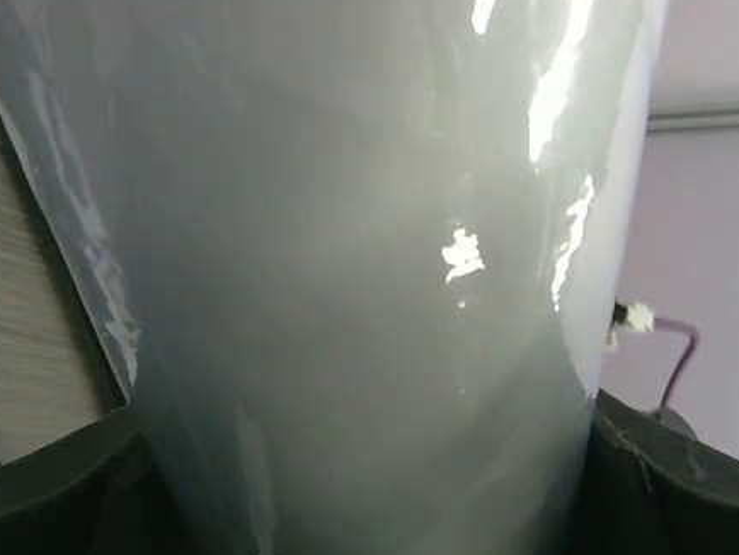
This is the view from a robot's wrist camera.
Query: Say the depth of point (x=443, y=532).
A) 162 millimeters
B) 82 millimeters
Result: B
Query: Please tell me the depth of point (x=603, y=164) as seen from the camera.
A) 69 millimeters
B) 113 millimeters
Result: A
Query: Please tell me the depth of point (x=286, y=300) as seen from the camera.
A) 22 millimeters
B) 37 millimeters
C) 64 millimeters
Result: C
